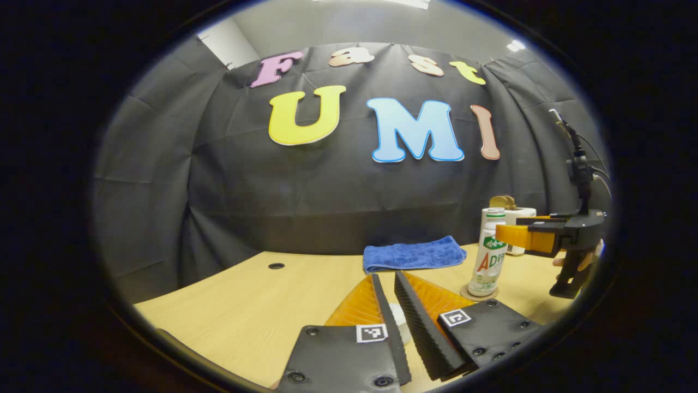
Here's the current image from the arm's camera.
The estimated depth of the point at (238, 150) from the camera is 63.3 centimetres.
The real-world distance between the point at (238, 150) and the point at (227, 166) is approximately 9.8 centimetres.
Going straight from the point at (322, 244) to the point at (222, 291) covers 42.1 centimetres.
Along the camera's viewing axis, the point at (227, 166) is 62.8 centimetres out.
